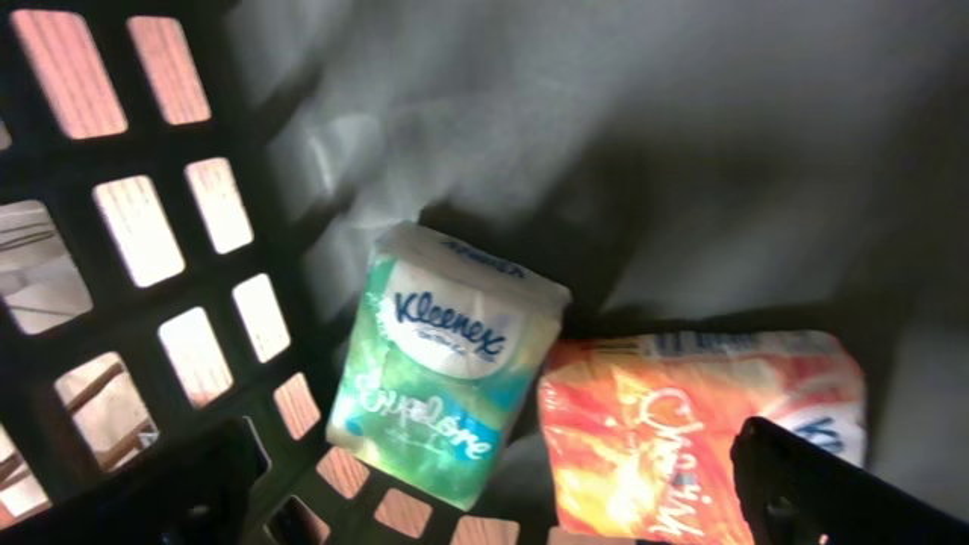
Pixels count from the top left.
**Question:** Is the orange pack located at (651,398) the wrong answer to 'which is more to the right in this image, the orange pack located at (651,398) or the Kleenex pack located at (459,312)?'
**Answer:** no

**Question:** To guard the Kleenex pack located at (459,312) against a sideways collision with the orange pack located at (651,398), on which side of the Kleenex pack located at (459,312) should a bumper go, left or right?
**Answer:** right

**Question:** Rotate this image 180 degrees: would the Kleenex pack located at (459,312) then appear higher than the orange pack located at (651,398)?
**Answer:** no

